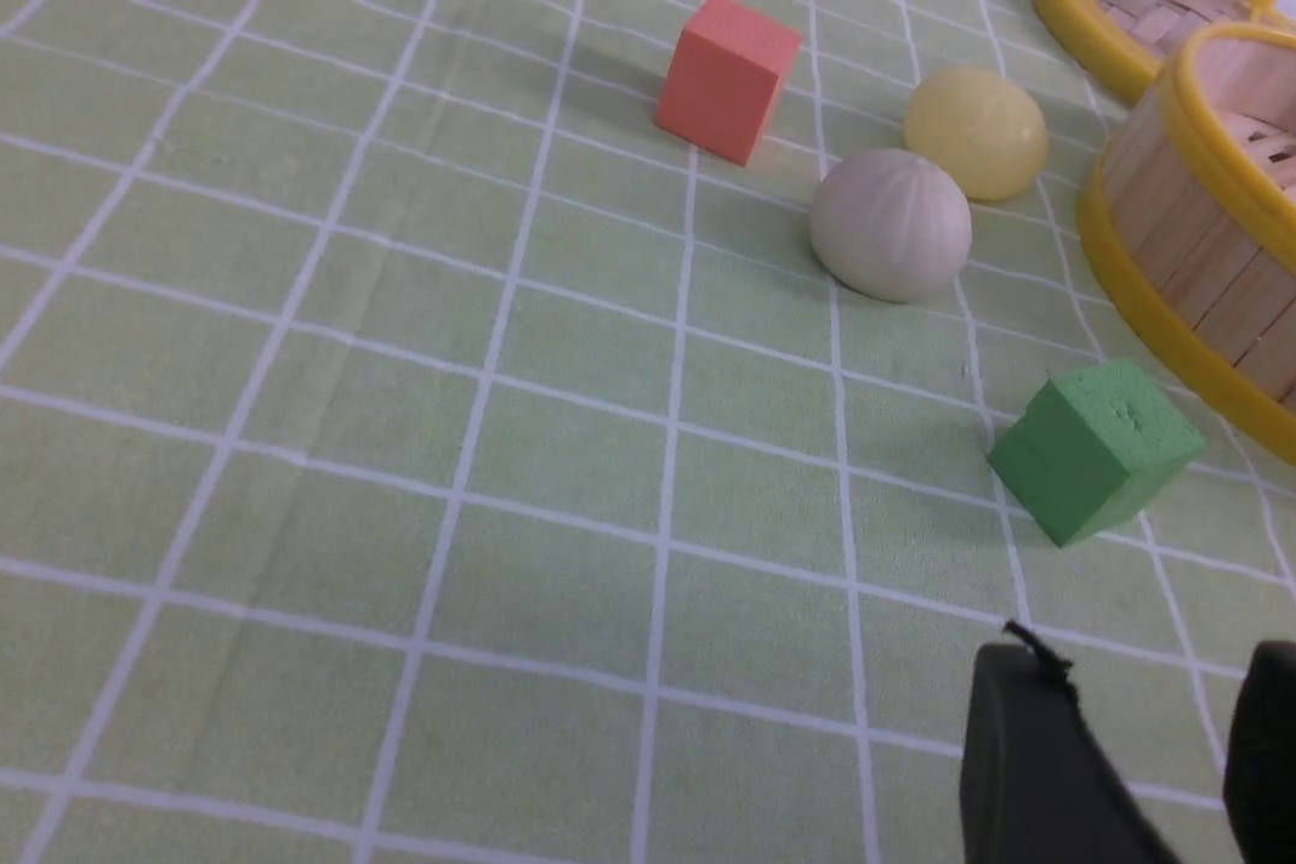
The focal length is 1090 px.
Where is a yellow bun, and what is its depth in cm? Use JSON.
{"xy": [977, 131], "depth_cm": 38.7}
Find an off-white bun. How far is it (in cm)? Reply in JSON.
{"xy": [891, 225], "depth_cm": 32.7}
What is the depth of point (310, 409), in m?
0.245
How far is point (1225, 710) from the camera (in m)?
0.277
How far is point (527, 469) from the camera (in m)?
0.255
